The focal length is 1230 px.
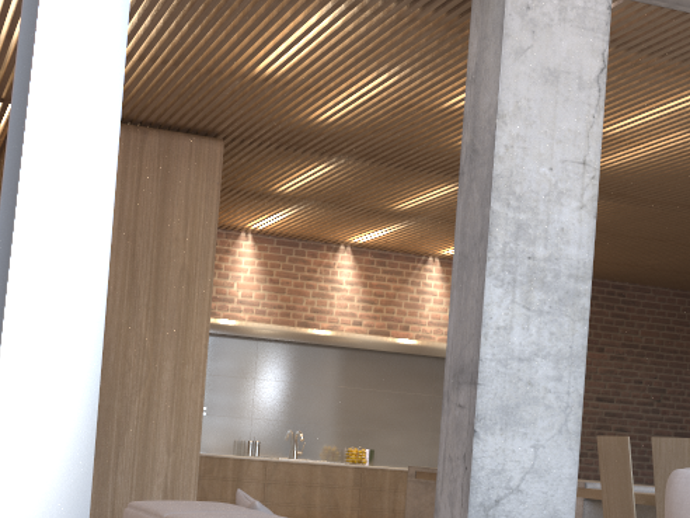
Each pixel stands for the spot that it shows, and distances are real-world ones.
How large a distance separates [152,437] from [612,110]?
3812 mm

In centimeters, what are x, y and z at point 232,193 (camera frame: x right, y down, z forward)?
(-103, -59, 1133)

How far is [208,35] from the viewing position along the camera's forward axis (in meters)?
7.19

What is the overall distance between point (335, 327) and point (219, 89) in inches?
229

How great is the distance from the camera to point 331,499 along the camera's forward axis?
12.2 meters

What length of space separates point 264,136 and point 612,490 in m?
3.86

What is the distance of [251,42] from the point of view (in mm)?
7180

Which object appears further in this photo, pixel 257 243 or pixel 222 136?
pixel 257 243

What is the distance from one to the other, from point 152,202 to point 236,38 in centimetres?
208

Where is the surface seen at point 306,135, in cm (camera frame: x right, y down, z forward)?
(-29, -89, 921)

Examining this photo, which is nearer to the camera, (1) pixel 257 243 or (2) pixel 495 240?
(2) pixel 495 240

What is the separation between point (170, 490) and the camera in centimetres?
869

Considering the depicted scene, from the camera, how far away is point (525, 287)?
17.9 ft

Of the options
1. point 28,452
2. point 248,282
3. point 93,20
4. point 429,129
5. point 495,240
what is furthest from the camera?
point 248,282

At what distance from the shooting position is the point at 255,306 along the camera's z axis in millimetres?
13267

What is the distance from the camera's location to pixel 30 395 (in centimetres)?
92

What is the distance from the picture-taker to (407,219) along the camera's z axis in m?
12.0

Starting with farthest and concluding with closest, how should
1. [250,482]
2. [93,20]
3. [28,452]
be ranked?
1. [250,482]
2. [93,20]
3. [28,452]

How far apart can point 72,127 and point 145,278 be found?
7954 millimetres

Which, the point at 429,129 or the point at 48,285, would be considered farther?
the point at 429,129

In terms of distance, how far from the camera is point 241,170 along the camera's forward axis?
10.5 m

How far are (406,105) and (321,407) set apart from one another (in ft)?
17.6

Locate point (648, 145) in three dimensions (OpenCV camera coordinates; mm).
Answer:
(2086, -763, 8819)
